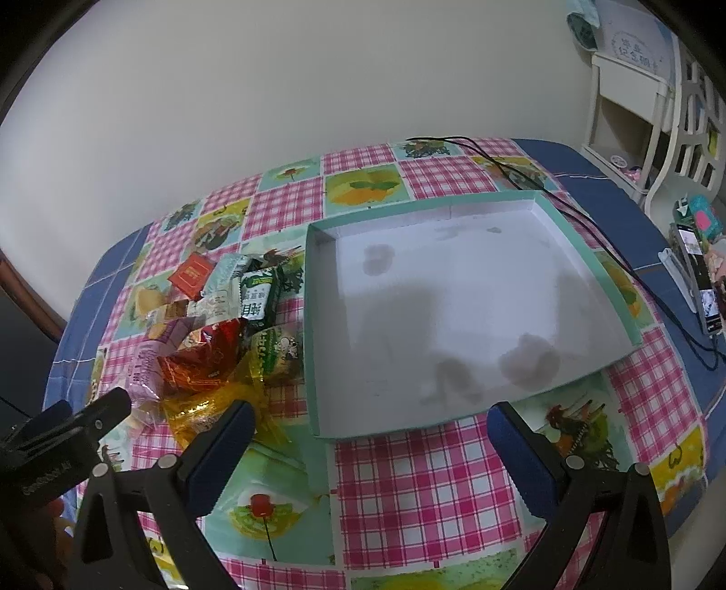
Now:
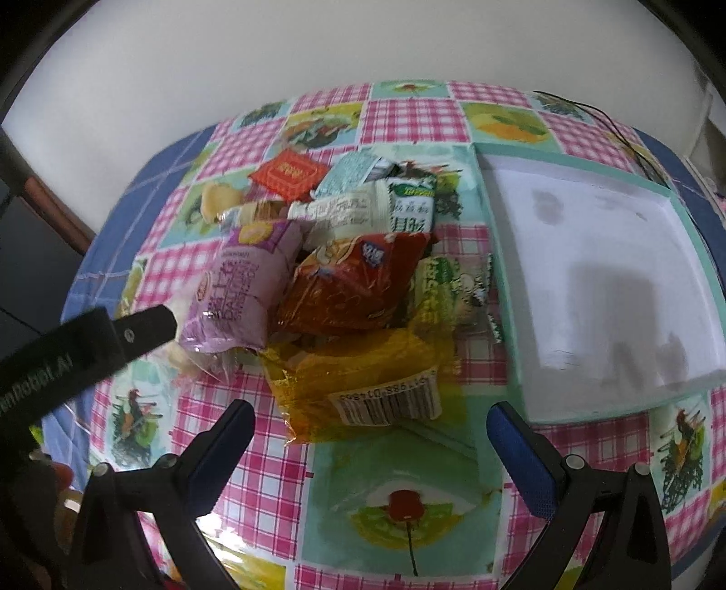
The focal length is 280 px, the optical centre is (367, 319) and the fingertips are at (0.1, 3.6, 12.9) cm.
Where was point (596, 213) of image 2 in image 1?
[433, 246]
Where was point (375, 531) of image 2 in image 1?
[244, 525]
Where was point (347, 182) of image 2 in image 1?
[220, 281]
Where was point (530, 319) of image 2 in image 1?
[343, 361]
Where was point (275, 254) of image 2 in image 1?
[167, 343]
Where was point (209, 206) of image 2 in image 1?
[141, 307]
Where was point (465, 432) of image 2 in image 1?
[296, 452]
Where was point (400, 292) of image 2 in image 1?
[233, 359]
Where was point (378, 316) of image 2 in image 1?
[214, 376]
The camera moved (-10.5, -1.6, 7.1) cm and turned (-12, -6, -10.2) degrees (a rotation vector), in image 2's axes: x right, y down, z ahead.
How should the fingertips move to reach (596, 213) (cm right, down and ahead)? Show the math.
Match in image 1: (433, 246)
Lens distortion: too large to triangulate
Estimated depth ≈ 18.7 cm
Right of the camera ≈ 22.0 cm
Down from the camera ≈ -10.3 cm
Offset = (right, down, depth) - fingertips = (22.0, -10.3, 18.7) - (0.1, 3.6, 12.9) = (21.9, -13.9, 5.8) cm
If I closed now, would that point be between the fingertips? no
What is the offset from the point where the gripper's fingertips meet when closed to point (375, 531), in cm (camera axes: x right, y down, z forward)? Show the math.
Match in image 1: (244, 525)
Lens distortion: too large to triangulate
Estimated depth ≈ 12.6 cm
Right of the camera ≈ 0.4 cm
Down from the camera ≈ 12.1 cm
Offset = (right, down, depth) - fingertips = (0.4, 12.1, 12.6) - (0.1, 3.6, 12.9) = (0.3, 8.5, -0.3) cm
If I closed now, would that point be between the fingertips? no
